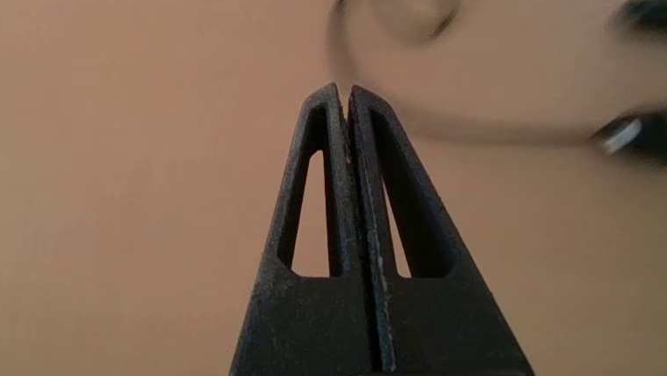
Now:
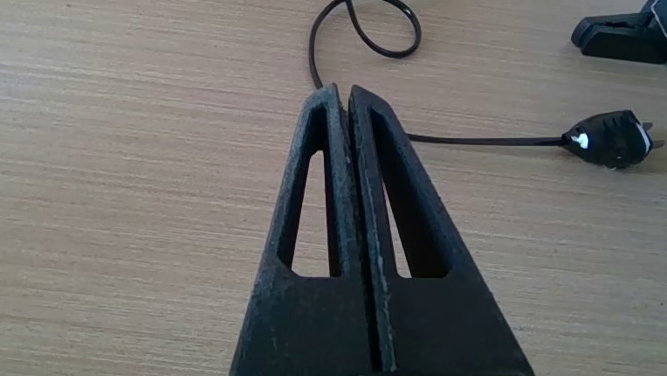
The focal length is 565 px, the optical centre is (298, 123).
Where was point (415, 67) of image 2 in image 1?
[448, 43]
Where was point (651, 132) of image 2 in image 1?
out of view
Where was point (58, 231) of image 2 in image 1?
[73, 222]
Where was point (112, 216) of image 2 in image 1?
[128, 207]
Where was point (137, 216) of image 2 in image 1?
[153, 207]
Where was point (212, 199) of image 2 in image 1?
[230, 190]
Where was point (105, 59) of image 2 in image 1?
[120, 32]
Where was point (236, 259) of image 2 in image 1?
[254, 256]
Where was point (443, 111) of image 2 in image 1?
[477, 94]
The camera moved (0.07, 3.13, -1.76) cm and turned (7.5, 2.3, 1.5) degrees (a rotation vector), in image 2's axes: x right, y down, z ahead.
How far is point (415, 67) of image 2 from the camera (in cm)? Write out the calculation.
Match in image 1: (448, 43)
Lens distortion: small
Without the rotation = (448, 43) rotated by (-7.5, -2.3, -1.5) degrees = (421, 114)
Shift in y = 114 - 67 = 47 px
Pixels from centre = 114 - 123 = -9 px
Depth = (focal length · move down - pixels from centre · move ahead) / shift = (565 · 3.13 - (-9) · (-1.76)) / 47 = (1768.45 - 15.84) / 47 = 1752.61 / 47 = 37.3 cm
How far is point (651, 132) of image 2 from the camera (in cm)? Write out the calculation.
Match in image 1: out of view, so can't triangulate
Depth ≈ 35.9 cm
